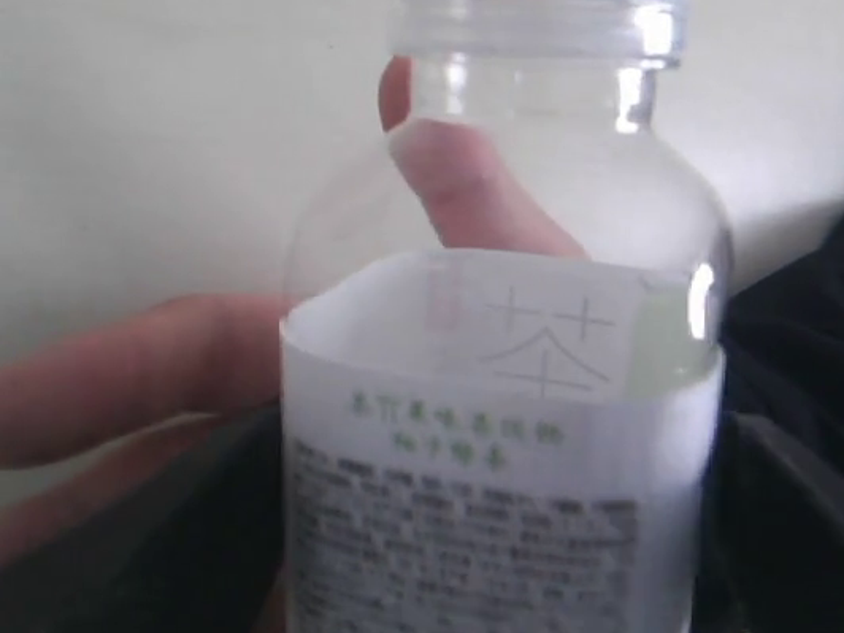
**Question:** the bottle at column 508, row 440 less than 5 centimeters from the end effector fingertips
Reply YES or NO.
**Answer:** YES

